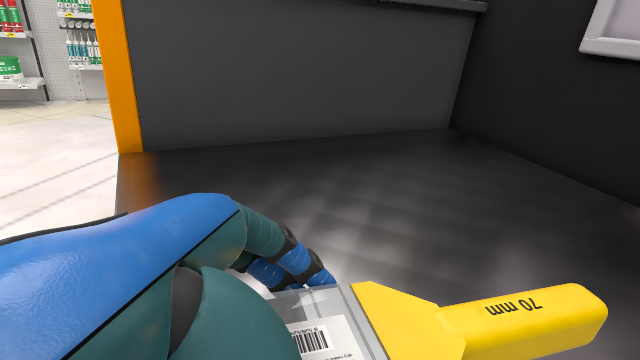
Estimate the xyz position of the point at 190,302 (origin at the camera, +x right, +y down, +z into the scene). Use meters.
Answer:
(-0.029, 0.027, 0.077)

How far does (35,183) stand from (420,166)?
8.255ft

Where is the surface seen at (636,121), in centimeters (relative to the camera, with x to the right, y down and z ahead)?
(47.1, -8.7, 51.6)

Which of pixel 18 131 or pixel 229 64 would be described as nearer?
pixel 229 64

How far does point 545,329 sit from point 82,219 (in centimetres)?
220.9

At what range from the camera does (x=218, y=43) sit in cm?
53.8

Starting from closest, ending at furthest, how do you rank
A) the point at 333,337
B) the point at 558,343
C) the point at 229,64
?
the point at 333,337 < the point at 558,343 < the point at 229,64

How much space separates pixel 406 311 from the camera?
176 millimetres

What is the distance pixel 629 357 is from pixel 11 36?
176.00 inches

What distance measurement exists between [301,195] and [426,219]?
0.165m

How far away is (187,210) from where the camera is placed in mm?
102

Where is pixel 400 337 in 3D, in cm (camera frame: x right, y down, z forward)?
(3.7, 7.3, 16.1)

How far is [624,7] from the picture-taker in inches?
19.94

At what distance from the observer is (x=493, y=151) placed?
0.700m

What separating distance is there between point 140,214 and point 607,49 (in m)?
0.679

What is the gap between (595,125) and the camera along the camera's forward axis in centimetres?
56.3

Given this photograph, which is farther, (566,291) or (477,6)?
(477,6)

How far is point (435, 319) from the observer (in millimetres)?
173

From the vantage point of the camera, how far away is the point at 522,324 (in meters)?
0.177

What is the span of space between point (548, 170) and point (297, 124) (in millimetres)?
468

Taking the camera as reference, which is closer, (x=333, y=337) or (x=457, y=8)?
(x=333, y=337)

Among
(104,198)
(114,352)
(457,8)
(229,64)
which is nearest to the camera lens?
(114,352)

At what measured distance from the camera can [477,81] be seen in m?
0.752
